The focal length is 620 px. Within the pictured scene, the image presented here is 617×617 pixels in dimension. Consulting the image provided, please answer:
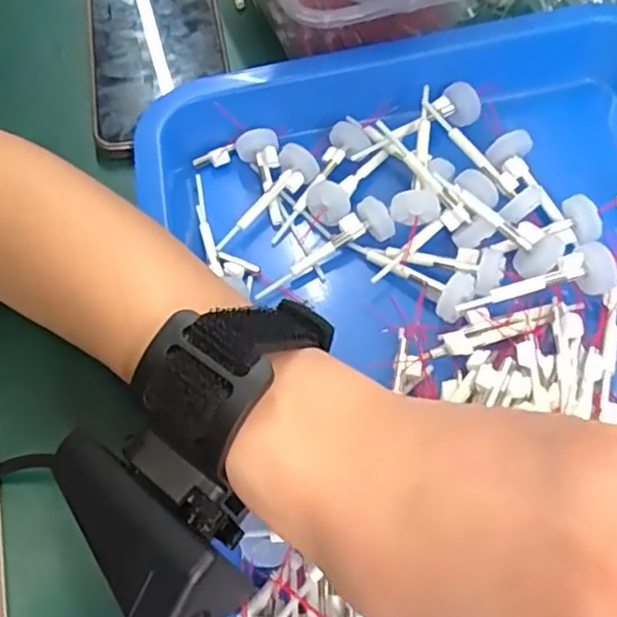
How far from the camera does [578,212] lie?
282 millimetres

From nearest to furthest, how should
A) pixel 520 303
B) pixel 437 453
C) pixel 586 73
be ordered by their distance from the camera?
1. pixel 437 453
2. pixel 520 303
3. pixel 586 73

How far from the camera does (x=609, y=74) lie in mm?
321

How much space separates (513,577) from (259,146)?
0.229 metres

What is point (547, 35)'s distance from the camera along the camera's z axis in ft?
1.027

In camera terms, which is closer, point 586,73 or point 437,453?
point 437,453

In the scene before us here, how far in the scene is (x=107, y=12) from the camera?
34.5 centimetres

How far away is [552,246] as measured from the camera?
266 mm

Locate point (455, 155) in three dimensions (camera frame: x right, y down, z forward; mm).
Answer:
(65, -71, 294)

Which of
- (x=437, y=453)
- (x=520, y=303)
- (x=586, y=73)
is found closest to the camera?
(x=437, y=453)

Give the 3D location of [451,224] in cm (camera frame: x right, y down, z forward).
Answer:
(6.1, -3.8, 28.4)

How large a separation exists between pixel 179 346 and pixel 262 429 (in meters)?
0.032

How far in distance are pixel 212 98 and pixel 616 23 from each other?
0.195m

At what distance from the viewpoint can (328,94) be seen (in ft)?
1.024

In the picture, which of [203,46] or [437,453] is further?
[203,46]

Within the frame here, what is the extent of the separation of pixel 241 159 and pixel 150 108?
53mm

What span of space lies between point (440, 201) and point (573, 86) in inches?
4.29

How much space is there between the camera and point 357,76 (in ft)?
1.013

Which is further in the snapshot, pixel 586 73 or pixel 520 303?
pixel 586 73

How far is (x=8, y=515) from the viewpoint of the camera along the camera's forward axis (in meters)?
0.238

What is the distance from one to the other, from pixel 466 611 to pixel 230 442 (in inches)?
2.55

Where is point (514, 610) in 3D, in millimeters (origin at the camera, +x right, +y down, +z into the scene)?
(39, 58, 129)

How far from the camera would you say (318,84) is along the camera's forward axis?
30.9 cm
